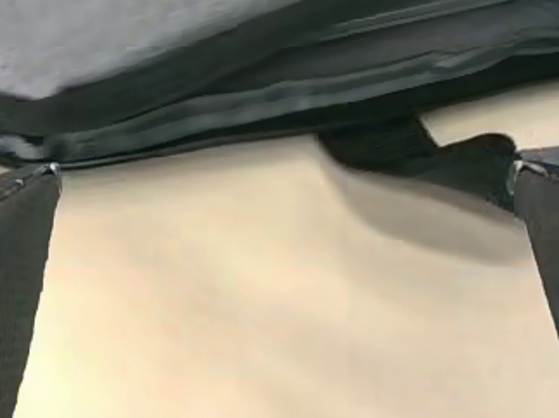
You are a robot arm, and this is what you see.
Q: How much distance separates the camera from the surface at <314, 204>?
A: The depth is 20.1 cm.
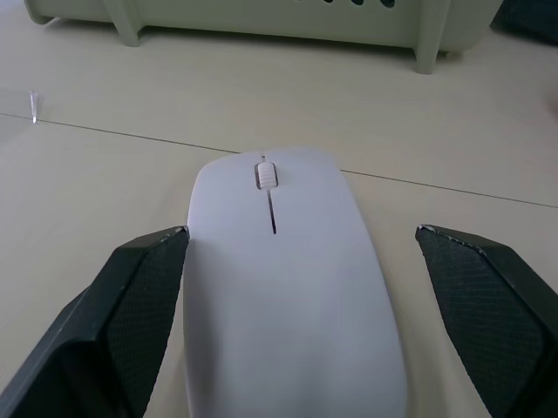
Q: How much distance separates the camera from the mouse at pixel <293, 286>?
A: The depth is 8.6 cm.
